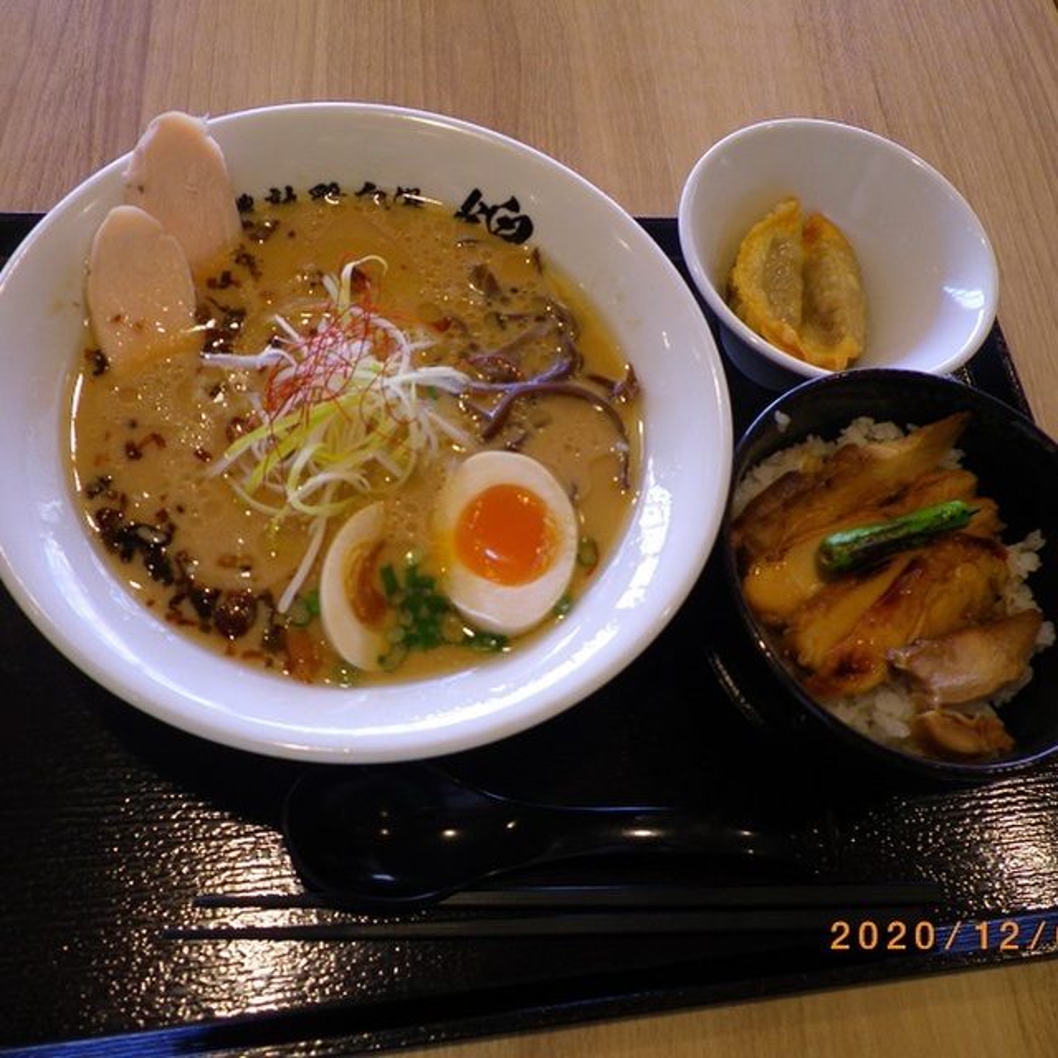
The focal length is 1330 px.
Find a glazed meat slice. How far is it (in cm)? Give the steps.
Pixel: (799, 559)
Edges: (746, 595), (974, 483)
Apparent span = √((974 − 746)² + (595 − 483)²) = 254 px
Real span ≈ 7.5 cm
Distance = focal length × real span ÷ apparent span = 1330 × 7.5 ÷ 254 = 39.3 cm
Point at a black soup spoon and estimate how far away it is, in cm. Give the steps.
Pixel: (486, 834)
Edges: (283, 824), (829, 838)
Apparent span = √((829 − 283)² + (838 − 824)²) = 546 px
Real span ≈ 14.8 cm
Distance = focal length × real span ÷ apparent span = 1330 × 14.8 ÷ 546 = 36.1 cm
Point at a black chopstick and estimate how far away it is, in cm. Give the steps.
Pixel: (576, 908)
Edges: (166, 934), (939, 901)
Apparent span = √((939 − 166)² + (934 − 901)²) = 774 px
Real span ≈ 20.9 cm
Distance = focal length × real span ÷ apparent span = 1330 × 20.9 ÷ 774 = 35.9 cm
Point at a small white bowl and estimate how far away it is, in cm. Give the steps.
Pixel: (878, 227)
Edges: (693, 171), (994, 309)
Apparent span = √((994 − 693)² + (309 − 171)²) = 331 px
Real span ≈ 11.7 cm
Distance = focal length × real span ÷ apparent span = 1330 × 11.7 ÷ 331 = 47.0 cm
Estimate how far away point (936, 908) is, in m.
0.382
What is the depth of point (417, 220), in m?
0.456
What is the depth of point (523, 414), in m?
0.428
